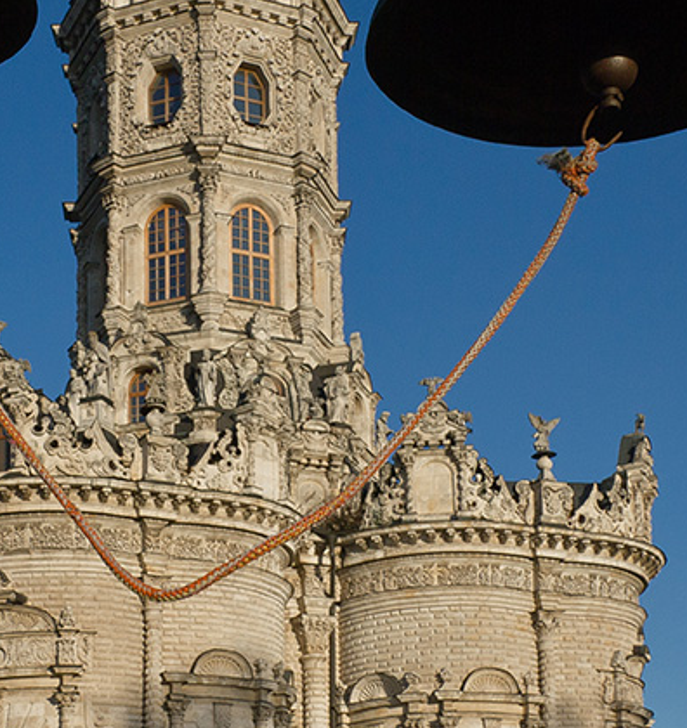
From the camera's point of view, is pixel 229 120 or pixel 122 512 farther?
pixel 229 120

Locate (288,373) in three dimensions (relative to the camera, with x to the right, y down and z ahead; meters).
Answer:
(-1.37, 0.24, 44.62)

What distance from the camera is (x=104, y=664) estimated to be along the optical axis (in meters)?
37.2

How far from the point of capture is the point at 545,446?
4593 cm

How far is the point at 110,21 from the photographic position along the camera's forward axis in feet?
159

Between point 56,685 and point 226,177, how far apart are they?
15355 mm

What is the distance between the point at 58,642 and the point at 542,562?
522 inches

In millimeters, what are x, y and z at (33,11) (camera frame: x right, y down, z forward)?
(-1112, -1269, 6331)

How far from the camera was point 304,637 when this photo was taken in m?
43.6

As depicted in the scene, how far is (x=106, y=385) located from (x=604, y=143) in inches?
1363

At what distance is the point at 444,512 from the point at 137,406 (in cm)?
808

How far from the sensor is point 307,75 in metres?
48.9

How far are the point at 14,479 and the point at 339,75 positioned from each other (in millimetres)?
19184

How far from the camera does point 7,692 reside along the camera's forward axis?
36829 millimetres

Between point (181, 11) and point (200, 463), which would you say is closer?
point (200, 463)

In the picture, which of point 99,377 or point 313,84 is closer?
point 99,377

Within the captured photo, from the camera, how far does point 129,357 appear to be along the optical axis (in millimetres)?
44475

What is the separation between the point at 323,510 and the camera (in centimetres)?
1275

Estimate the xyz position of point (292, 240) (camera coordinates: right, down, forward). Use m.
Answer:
(-1.35, -3.27, 46.84)

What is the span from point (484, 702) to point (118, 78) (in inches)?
756

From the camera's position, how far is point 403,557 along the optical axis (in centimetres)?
4383
